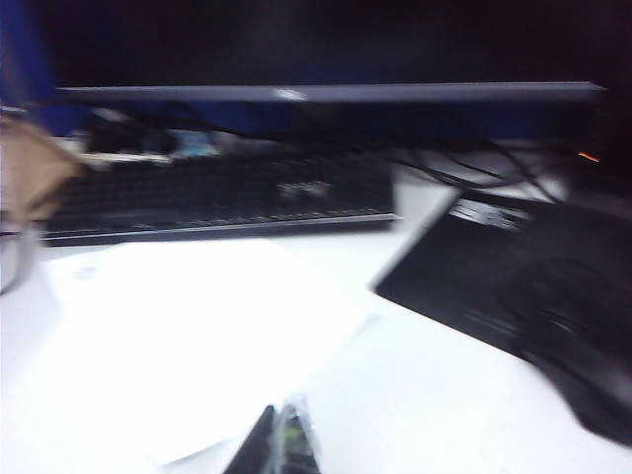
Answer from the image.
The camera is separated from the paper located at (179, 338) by 16.6 inches.
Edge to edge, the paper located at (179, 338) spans 11.0 inches.
